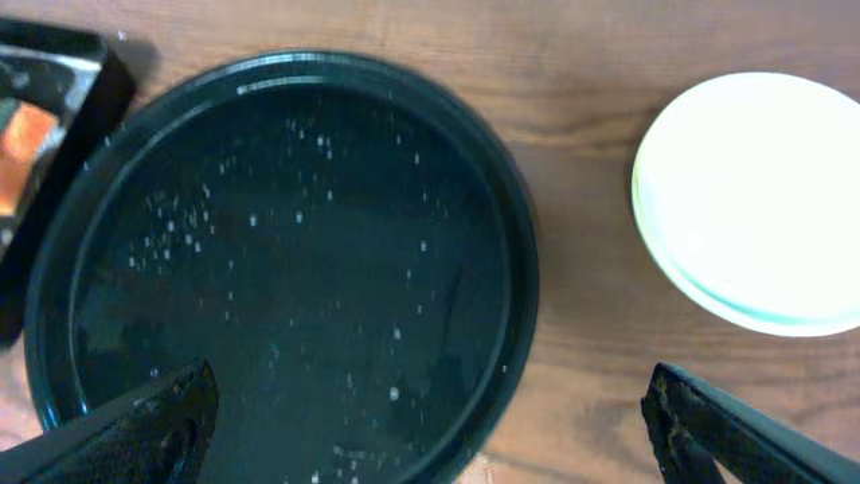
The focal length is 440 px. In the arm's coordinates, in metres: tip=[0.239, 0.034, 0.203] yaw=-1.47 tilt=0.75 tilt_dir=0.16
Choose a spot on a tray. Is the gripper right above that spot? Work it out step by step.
Tray: pixel (522, 274)
Going straight down, the gripper lands at: (444, 390)
Offset right in the picture ≈ 0.054 m
Offset up in the picture ≈ 0.077 m
Picture right, in the arm's axes = (cos(yaw), sin(yaw)) = (cos(-1.47), sin(-1.47)) = (0.101, -0.995)
Picture up, in the arm's axes = (-sin(yaw), cos(yaw)) = (0.995, 0.101)
Move = offset right * picture right + offset up * picture up = 0.054 * (0.101, -0.995) + 0.077 * (0.995, 0.101) = (0.082, -0.046) m
Goal = tip + move = (0.239, 0.034) + (0.082, -0.046) = (0.321, -0.012) m
Distance to move = sqrt(0.082^2 + (-0.046)^2) = 0.094 m
Lined up (within 0.02 m)? 0.094 >= 0.02, so no
